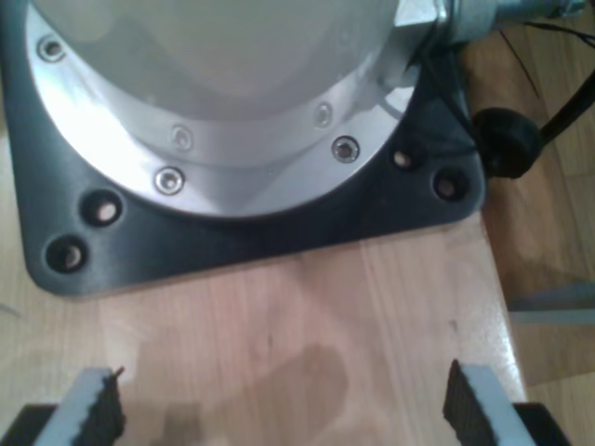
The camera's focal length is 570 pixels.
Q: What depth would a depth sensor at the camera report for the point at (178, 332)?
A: I'd say 0.178 metres.
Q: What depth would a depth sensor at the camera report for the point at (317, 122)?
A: It's roughly 0.168 metres from the lens.
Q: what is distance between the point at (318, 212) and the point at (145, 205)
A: About 0.055 metres apart.
